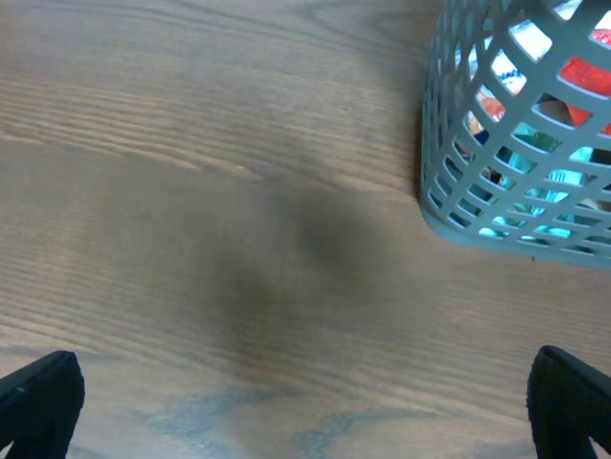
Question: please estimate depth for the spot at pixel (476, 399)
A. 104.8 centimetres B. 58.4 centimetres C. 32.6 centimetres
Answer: C

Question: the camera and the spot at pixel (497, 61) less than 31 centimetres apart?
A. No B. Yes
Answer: B

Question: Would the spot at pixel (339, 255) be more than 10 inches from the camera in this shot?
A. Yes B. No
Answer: A

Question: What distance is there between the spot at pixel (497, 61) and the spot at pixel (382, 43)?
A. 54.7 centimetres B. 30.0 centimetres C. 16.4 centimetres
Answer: B

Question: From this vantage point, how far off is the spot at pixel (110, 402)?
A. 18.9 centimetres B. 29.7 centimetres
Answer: B

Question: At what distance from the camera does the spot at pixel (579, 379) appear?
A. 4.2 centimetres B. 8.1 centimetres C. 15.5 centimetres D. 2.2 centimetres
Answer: B

